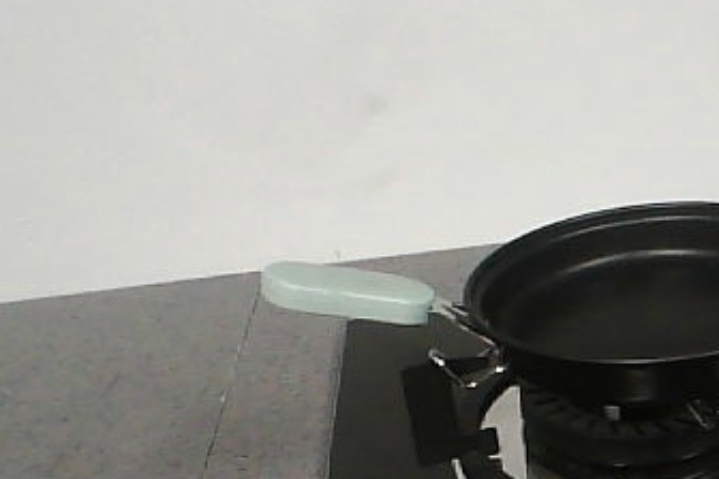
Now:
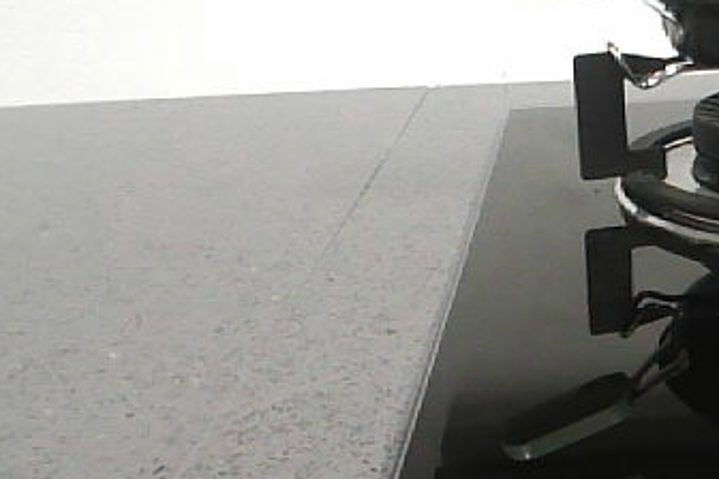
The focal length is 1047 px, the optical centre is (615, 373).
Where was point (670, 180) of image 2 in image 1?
[502, 457]
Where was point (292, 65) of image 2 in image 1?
[117, 264]
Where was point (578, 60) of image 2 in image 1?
[406, 372]
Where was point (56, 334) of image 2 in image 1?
out of view
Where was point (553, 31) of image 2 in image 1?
[373, 212]
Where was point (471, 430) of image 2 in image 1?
out of view
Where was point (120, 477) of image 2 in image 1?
out of view
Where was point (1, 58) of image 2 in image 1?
out of view
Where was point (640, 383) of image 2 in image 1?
out of view
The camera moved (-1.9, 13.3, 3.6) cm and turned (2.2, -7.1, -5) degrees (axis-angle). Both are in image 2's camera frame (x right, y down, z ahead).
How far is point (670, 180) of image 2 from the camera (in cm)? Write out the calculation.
Same point in image 1: (502, 457)
Lens distortion: small
Corrected for the turn = (502, 457) rotated by (-2.2, 7.1, 5) degrees = (623, 492)
Shift in y = 492 - 180 = 312 px
Pixels from centre = 492 - 373 = 119 px
Depth = (focal length * move down - pixels from centre * move ahead) / shift = (1047 * 13.3 - 119 * 3.6) / 312 = (13925.1 - 428.4) / 312 = 13496.7 / 312 = 43.3 cm
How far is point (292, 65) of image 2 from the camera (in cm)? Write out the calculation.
Same point in image 1: (117, 264)
Lens distortion: small
Corrected for the turn = (117, 264) rotated by (-2.2, 7.1, 5) degrees = (278, 274)
Shift in y = 274 - 65 = 209 px
Pixels from centre = 274 - 373 = -99 px
Depth = (focal length * move down - pixels from centre * move ahead) / shift = (1047 * 13.3 - (-99) * 3.6) / 209 = (13925.1 - (-356.4)) / 209 = 14281.5 / 209 = 68.3 cm
